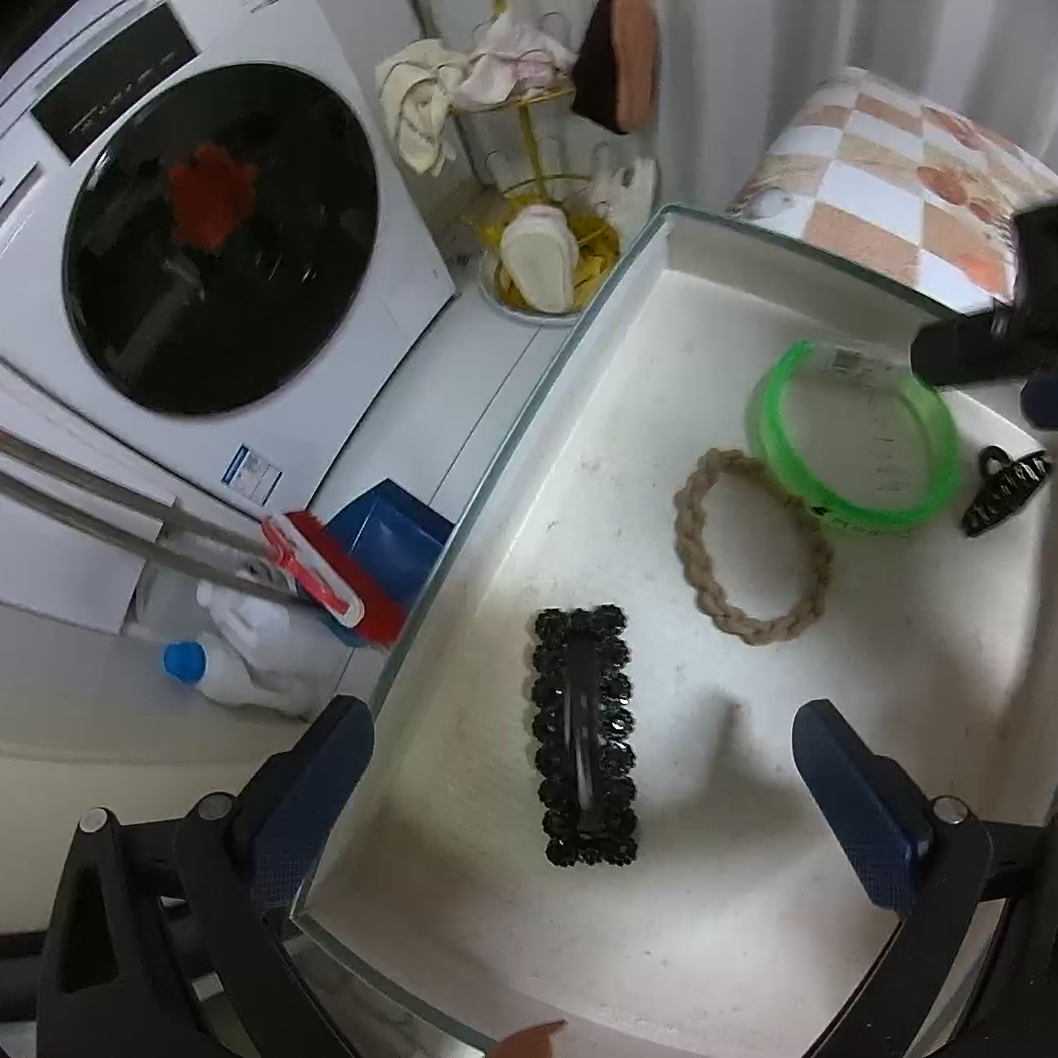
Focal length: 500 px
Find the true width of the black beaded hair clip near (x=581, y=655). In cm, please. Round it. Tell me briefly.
Somewhere near 3 cm.

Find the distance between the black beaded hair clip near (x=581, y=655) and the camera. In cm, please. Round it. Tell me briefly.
I'd estimate 15 cm.

